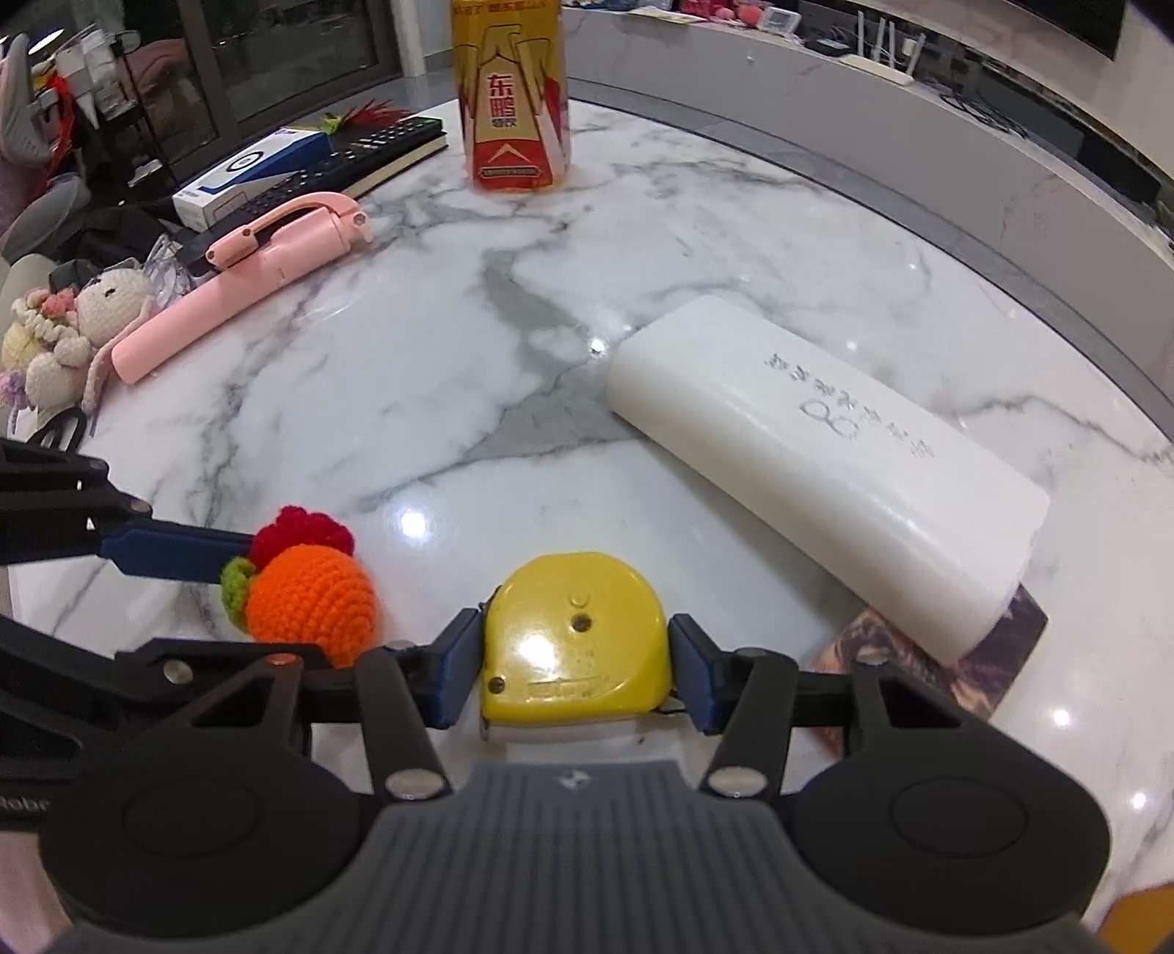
Camera-wise, the yellow drink bottle near (514, 95) or the yellow tape measure near (579, 635), which is closer? Answer: I'd say the yellow tape measure.
Please work out how wide the yellow tape measure near (579, 635) is. Measure in cm. Answer: I'd estimate 4.5 cm.
